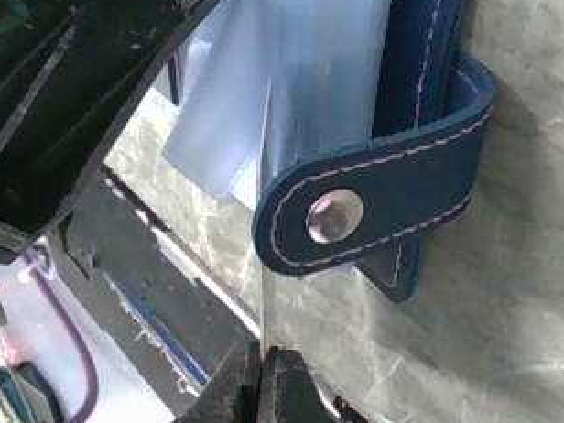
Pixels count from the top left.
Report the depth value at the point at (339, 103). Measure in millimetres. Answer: 154 mm.
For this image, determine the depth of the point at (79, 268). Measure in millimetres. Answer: 421 mm.
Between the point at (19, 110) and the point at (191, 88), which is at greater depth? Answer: The point at (191, 88).
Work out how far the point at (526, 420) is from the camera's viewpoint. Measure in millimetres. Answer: 164 mm.
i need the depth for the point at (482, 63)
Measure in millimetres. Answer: 138 mm.
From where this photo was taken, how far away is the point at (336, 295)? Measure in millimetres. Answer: 214 mm.
